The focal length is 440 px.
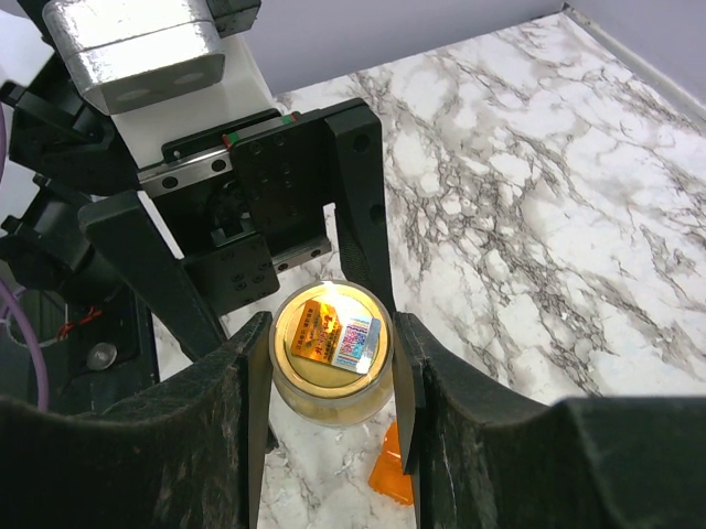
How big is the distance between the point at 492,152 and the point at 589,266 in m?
0.186

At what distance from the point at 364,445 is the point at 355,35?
0.572 m

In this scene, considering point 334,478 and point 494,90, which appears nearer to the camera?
point 334,478

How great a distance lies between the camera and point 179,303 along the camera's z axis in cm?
17.0

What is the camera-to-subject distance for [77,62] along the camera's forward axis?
0.373 feet

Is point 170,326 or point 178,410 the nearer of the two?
point 178,410

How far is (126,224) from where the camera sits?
0.148 meters

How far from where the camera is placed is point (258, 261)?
0.703ft

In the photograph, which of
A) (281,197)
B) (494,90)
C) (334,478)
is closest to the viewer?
(281,197)

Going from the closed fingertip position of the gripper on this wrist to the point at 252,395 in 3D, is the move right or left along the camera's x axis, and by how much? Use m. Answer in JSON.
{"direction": "left", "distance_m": 0.019}

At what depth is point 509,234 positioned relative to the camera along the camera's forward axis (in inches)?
18.93

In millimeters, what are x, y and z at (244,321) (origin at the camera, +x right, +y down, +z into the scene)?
(-115, 57, 451)

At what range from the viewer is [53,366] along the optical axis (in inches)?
17.30

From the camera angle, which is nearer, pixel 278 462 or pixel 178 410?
pixel 178 410

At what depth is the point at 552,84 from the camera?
1.985 ft

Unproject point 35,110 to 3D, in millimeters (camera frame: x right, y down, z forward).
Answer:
(-166, -81, 223)

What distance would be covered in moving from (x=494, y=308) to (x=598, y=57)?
45.1 centimetres

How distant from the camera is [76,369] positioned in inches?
17.00

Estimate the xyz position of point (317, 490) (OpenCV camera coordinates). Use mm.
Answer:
(-32, 189, 364)

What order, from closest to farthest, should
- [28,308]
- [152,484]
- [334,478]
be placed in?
[152,484] → [334,478] → [28,308]

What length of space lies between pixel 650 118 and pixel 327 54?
45.7 centimetres

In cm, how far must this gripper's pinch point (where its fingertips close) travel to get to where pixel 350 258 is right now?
6.6

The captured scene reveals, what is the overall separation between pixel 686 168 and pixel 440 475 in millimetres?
595

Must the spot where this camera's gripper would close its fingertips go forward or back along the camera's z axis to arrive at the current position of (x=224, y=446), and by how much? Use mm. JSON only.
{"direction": "back", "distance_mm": 64}

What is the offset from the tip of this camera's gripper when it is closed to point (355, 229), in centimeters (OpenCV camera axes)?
(0.7, -3.4, 3.9)

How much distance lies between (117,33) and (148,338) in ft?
1.279

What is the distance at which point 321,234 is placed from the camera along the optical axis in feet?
0.778
